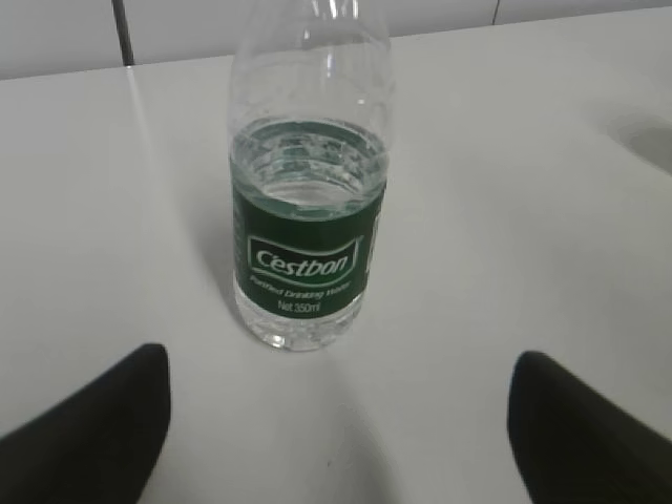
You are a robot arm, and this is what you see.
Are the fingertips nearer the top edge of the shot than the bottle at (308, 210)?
No.
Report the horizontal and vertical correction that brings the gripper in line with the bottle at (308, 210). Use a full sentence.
Getting the TCP in line with the bottle at (308, 210) takes 0.5 inches to the left and 0.9 inches up.
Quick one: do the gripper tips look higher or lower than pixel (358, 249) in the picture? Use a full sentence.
The gripper tips are lower in the picture.
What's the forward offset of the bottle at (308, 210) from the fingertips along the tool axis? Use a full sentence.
The gripper's remaining advance to be level with the bottle at (308, 210) is 2.4 inches.
